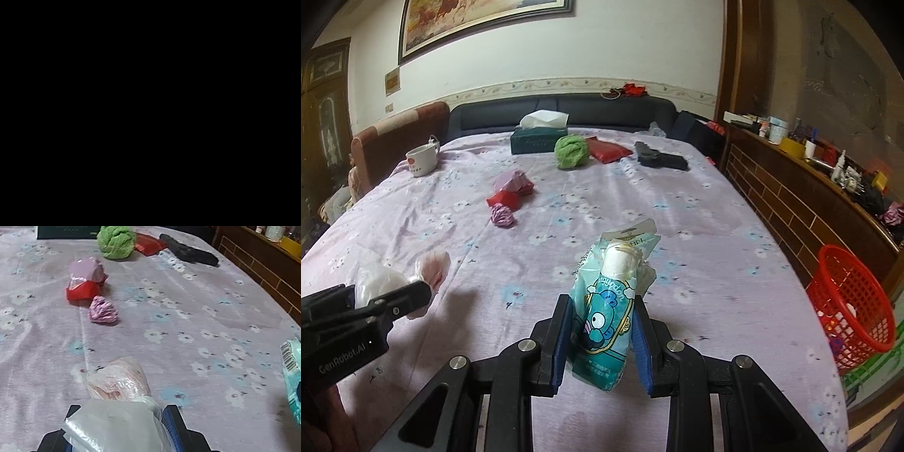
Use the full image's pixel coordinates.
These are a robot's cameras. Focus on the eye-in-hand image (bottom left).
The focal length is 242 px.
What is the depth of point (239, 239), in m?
1.05
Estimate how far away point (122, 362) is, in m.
0.14
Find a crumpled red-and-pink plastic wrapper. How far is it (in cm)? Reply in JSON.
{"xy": [87, 280], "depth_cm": 28.3}
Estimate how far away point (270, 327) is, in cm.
35.7
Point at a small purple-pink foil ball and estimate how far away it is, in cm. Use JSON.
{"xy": [103, 311], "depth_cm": 25.7}
